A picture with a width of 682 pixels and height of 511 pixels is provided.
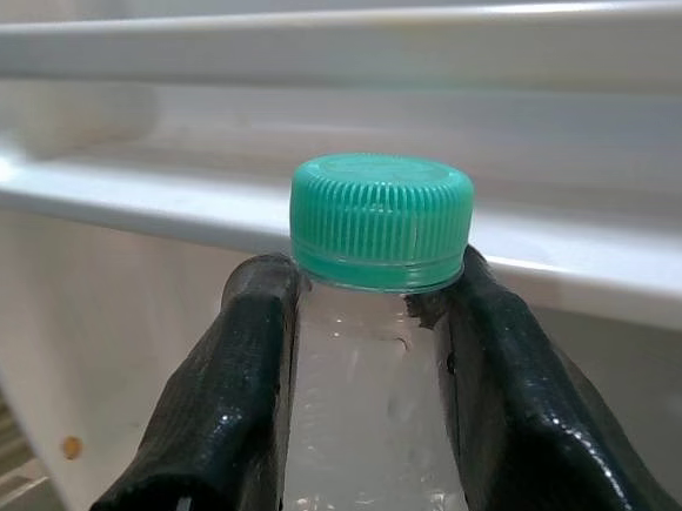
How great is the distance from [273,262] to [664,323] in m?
0.073

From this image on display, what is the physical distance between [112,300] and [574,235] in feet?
0.718

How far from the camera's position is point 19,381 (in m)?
0.217

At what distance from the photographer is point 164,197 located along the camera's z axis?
14.9cm

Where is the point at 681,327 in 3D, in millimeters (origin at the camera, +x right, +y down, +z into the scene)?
(62, 13, 88)

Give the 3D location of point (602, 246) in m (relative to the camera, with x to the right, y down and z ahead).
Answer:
(0.054, -0.002, 0.100)

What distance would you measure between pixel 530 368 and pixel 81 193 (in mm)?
153

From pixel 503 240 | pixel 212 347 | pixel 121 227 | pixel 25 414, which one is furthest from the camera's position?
pixel 25 414

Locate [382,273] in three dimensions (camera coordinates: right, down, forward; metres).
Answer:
(0.006, 0.003, 0.074)

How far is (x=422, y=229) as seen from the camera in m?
0.073

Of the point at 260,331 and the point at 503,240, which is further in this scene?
the point at 503,240

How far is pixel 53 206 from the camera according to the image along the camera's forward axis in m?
0.160

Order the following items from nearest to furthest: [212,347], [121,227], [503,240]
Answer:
1. [212,347]
2. [503,240]
3. [121,227]

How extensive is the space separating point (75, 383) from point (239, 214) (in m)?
0.174

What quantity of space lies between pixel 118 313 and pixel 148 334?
0.080 feet

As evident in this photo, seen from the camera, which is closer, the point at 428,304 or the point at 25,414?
the point at 428,304

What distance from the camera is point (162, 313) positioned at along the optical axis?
0.867 ft

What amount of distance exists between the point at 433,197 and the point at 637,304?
0.046 m

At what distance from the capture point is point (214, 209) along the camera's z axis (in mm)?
135

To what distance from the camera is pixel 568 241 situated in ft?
0.328

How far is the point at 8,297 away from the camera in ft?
0.668

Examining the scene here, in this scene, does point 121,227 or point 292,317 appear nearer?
point 292,317

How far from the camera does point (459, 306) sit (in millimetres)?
81
